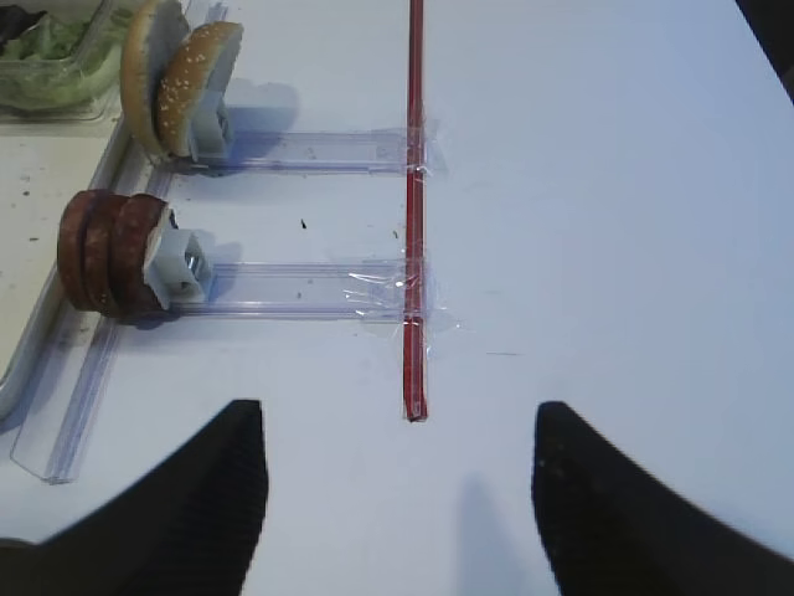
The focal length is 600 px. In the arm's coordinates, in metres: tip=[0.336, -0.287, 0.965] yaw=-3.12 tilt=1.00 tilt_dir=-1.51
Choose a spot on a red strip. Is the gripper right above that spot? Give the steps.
Red strip: at (416, 224)
Spot straight below the gripper: (418, 591)
Error right in the picture: about 0.001 m
Error up in the picture: about 0.203 m
Picture right, in the arm's axes = (cos(yaw), sin(yaw)) = (cos(-3.12), sin(-3.12)) = (-1.000, -0.022)
Picture up, in the arm's axes = (-sin(yaw), cos(yaw)) = (0.022, -1.000)
Move = error right * picture right + error up * picture up = 0.001 * (-1.000, -0.022) + 0.203 * (0.022, -1.000) = (0.003, -0.203) m
New position = tip + move = (0.336, -0.287) + (0.003, -0.203) = (0.339, -0.490) m
Length of the move = sqrt(0.003^2 + (-0.203)^2) = 0.203 m
Lined up (within 0.02 m)? 0.203 >= 0.02, so no
